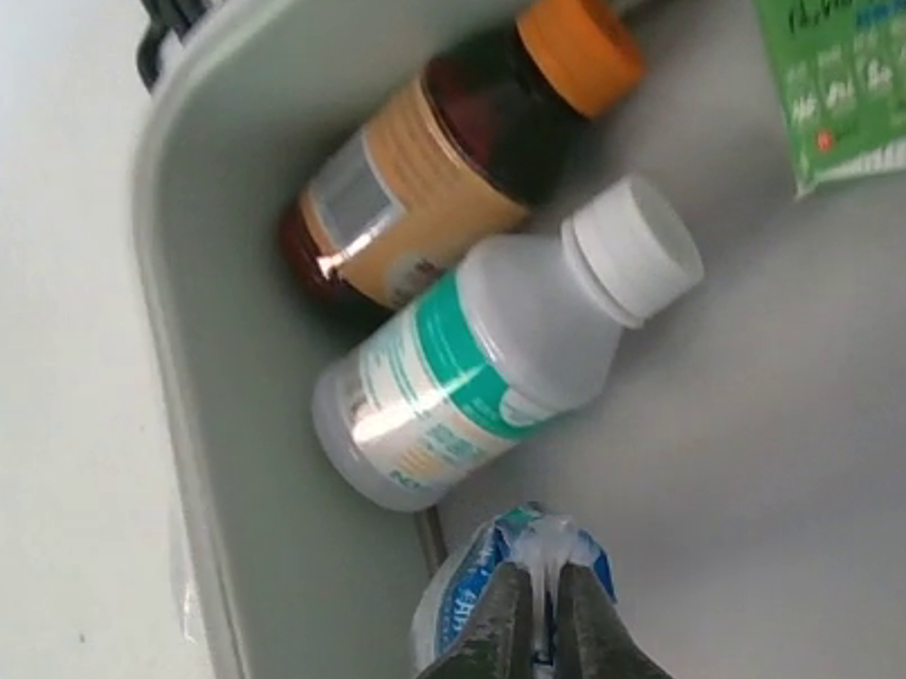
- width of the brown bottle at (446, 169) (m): 0.041
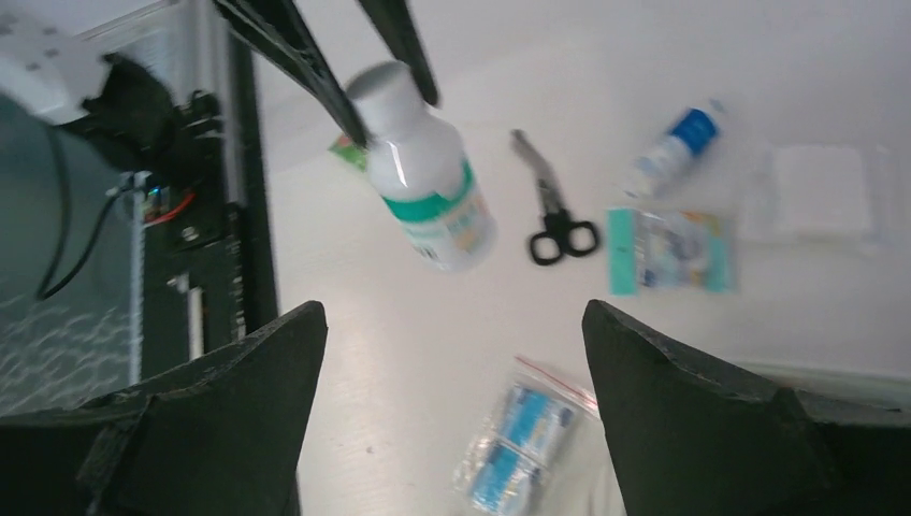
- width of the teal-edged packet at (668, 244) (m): 0.065
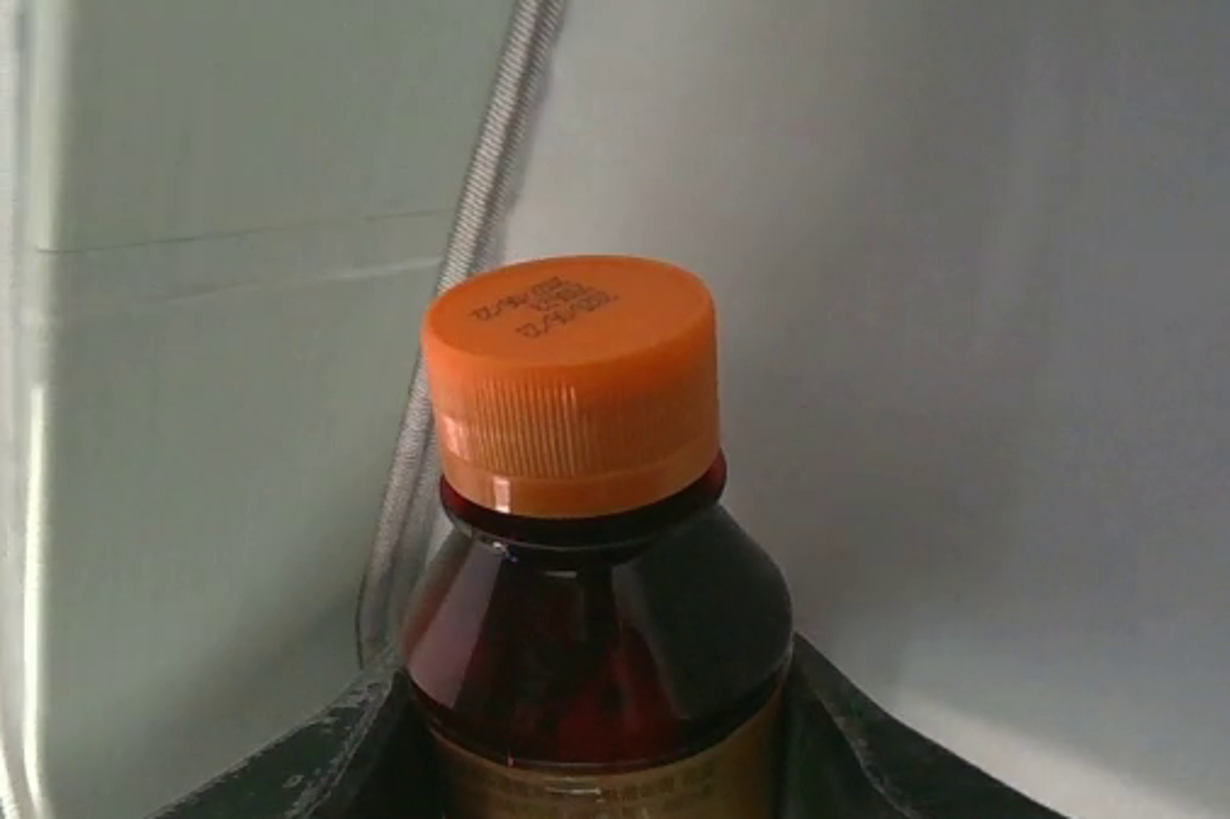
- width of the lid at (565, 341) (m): 0.026
